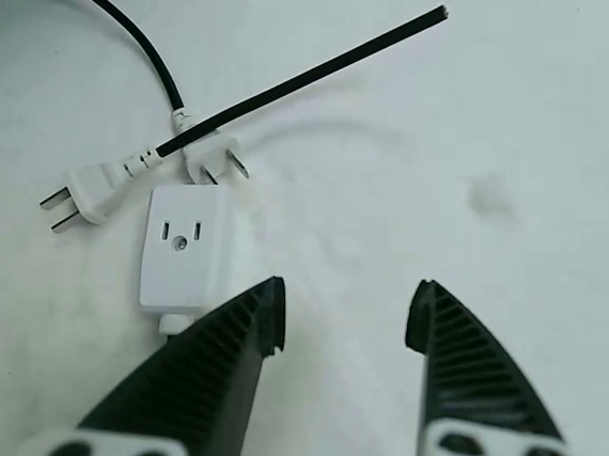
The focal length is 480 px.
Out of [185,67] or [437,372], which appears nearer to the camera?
[437,372]

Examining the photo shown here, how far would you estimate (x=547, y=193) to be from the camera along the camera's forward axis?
192 millimetres

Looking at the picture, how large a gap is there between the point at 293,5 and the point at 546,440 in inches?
8.57

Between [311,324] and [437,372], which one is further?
[311,324]

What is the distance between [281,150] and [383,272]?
0.068 meters

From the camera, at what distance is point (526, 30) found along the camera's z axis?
222 millimetres

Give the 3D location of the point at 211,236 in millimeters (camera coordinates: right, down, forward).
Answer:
(-34, 3, 174)

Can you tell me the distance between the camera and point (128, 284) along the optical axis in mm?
190

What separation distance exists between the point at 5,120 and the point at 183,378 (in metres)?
0.189

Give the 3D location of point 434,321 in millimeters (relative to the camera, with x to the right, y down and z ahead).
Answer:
(31, 22, 116)

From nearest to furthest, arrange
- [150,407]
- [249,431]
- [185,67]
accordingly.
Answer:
[150,407], [249,431], [185,67]

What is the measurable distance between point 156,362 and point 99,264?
10.9 cm

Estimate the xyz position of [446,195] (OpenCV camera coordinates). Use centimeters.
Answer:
(5.7, -1.3, 19.5)

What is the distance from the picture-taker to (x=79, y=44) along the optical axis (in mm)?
237

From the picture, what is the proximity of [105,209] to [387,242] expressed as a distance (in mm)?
113

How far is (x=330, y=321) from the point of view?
18.0cm

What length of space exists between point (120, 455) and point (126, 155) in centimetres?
16.2

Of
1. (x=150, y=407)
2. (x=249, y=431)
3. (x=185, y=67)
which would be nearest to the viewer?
(x=150, y=407)

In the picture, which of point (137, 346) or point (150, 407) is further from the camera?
point (137, 346)

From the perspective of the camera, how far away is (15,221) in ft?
0.667

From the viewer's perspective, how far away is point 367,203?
196 mm

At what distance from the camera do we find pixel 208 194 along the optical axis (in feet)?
0.588

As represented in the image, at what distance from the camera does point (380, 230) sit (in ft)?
0.629
